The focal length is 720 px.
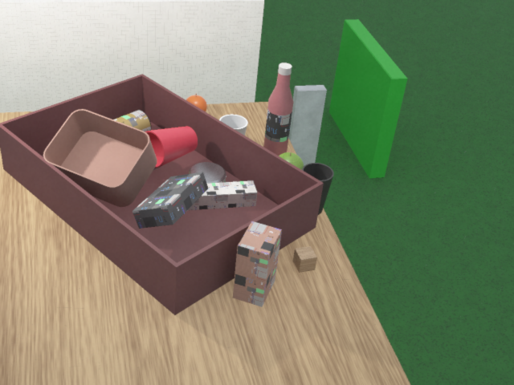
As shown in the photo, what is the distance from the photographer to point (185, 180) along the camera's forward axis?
1.49 metres

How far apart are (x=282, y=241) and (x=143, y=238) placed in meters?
0.32

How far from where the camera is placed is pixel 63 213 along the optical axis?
1504 mm

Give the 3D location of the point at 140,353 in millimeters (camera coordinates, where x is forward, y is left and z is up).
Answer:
(1251, 201, -279)

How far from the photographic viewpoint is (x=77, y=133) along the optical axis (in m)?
1.58

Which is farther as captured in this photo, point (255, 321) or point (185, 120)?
point (185, 120)

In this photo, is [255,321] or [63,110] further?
[63,110]

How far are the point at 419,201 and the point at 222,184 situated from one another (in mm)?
1858

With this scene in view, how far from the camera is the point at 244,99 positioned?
221.7 cm

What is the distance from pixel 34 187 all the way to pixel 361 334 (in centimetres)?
76.3

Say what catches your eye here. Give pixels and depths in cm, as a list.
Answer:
- cup [172,143]: 159.1 cm
- box [256,263]: 130.8 cm

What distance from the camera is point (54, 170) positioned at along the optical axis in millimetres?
1457

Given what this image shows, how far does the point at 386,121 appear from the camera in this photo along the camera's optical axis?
10.508ft

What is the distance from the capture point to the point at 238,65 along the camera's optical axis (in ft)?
7.03

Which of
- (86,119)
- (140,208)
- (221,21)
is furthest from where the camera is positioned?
(221,21)

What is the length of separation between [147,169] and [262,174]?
263mm

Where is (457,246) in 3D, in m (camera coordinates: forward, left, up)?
(3.034, -0.842, -0.228)

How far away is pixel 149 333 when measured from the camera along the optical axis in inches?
50.76
